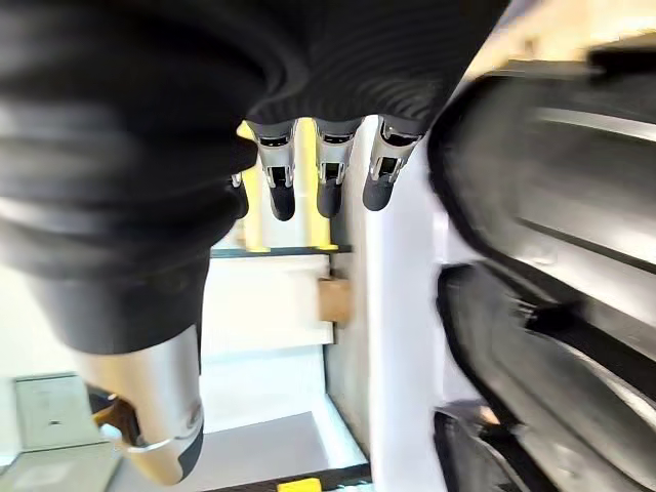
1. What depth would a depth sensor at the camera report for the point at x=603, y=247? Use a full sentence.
The picture puts the point at x=603, y=247 at a depth of 18.8 cm.
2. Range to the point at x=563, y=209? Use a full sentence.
From the viewpoint of this photo, the point at x=563, y=209 is 20.5 cm away.
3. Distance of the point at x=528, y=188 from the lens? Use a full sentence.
The point at x=528, y=188 lies at roughly 22.5 cm from the camera.
